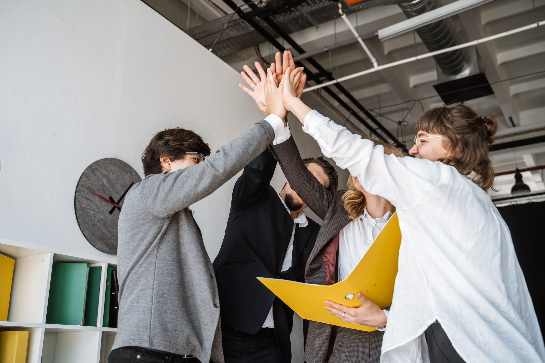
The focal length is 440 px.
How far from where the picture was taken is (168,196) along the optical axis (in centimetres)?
133

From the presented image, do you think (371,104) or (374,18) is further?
(371,104)

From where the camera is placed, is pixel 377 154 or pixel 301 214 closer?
pixel 377 154

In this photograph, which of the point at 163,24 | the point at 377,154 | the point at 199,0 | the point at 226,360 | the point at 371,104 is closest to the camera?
the point at 377,154

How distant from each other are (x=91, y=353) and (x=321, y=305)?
4.29 feet

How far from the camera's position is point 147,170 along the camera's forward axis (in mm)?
1732

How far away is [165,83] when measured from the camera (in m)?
3.26

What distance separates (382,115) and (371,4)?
11.9 ft

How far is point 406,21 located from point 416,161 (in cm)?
304

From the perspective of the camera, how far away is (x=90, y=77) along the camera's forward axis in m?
2.70

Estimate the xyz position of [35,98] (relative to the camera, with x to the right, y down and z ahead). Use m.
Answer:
(-1.28, -0.45, 2.37)

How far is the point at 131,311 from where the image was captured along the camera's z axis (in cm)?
132

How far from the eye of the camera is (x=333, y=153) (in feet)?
3.85

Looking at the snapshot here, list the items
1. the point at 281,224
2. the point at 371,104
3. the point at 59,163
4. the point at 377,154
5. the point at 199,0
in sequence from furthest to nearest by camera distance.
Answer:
the point at 371,104 > the point at 199,0 > the point at 59,163 > the point at 281,224 > the point at 377,154

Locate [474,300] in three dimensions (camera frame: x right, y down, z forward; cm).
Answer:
(47, 28, 101)

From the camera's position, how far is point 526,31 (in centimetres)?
520

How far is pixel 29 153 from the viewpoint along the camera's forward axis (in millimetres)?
2305

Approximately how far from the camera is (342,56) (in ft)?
18.6

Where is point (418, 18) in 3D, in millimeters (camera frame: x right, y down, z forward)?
(1222, -1371, 3670)

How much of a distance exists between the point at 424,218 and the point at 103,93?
90.5 inches

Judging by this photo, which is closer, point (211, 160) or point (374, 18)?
point (211, 160)

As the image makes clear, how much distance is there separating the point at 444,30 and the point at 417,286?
3895 millimetres

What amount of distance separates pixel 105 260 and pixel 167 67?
1671mm
